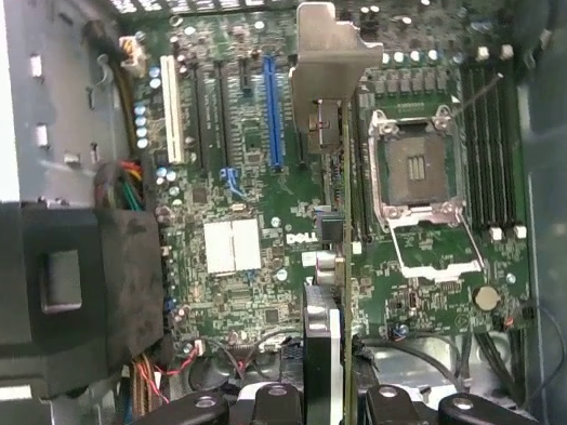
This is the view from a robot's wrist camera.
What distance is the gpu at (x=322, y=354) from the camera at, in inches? It's roughly 5.1 inches from the lens.
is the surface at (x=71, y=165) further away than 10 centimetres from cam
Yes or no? Yes
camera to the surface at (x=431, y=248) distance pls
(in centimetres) The surface at (x=431, y=248) sits about 35.3 centimetres away.
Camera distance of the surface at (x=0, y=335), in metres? It's 0.215 metres away.
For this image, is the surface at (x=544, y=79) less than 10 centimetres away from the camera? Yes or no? No
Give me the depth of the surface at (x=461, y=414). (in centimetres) It's 9.0 centimetres away.
